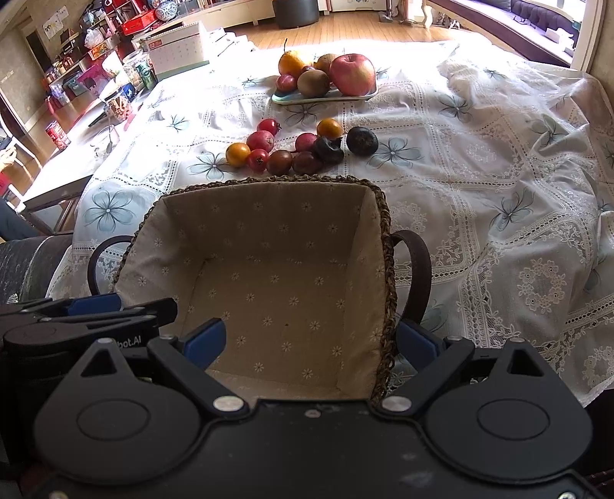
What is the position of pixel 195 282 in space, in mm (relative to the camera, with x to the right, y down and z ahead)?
(-136, 34, 309)

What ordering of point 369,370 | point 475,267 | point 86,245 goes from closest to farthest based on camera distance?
point 369,370
point 475,267
point 86,245

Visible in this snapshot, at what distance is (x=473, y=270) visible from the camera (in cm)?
22.0

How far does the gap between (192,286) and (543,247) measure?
354mm

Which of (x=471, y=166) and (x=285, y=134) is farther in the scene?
(x=285, y=134)

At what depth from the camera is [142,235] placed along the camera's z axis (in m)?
0.25

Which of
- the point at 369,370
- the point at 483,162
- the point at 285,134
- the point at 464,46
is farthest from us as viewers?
the point at 464,46

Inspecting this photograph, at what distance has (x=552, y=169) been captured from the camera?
0.25 metres

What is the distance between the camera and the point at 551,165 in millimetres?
256

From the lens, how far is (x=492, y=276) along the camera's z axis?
200 mm

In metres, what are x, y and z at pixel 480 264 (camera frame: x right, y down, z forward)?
(0.145, 0.010, 0.221)

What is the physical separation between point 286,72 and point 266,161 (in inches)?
9.02

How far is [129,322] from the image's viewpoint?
0.390 feet

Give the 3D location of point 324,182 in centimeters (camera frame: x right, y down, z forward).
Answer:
(0.9, -5.9, 23.5)

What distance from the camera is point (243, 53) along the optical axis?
1049mm

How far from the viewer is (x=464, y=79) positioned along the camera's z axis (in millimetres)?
413

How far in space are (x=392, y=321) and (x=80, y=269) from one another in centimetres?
36.0

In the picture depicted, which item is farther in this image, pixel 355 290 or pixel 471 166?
pixel 471 166

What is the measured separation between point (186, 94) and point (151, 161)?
226 mm

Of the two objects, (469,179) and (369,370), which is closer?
(369,370)

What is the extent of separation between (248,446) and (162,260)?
0.880 feet

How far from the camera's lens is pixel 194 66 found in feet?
2.64

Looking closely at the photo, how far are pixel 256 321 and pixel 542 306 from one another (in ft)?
0.85
